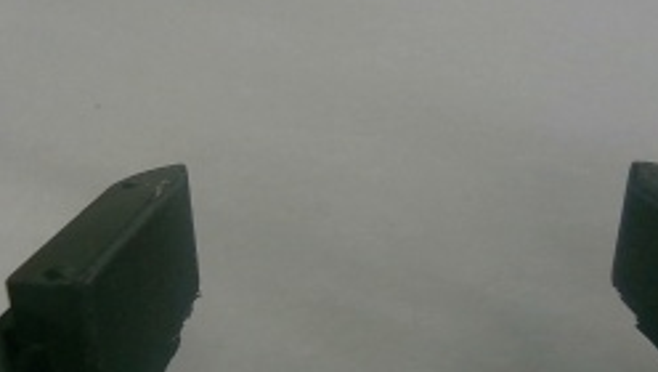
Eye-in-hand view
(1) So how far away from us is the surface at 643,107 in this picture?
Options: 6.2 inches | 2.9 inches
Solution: 6.2 inches
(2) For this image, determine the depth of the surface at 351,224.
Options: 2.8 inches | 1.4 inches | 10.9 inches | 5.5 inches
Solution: 5.5 inches
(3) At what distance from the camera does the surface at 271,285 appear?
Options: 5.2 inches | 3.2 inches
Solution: 5.2 inches
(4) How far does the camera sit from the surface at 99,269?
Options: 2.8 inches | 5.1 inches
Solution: 2.8 inches
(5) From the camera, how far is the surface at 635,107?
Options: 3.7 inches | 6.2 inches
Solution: 6.2 inches
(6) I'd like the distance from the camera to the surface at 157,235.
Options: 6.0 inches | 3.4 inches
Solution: 3.4 inches
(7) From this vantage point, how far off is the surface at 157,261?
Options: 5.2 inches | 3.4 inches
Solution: 3.4 inches
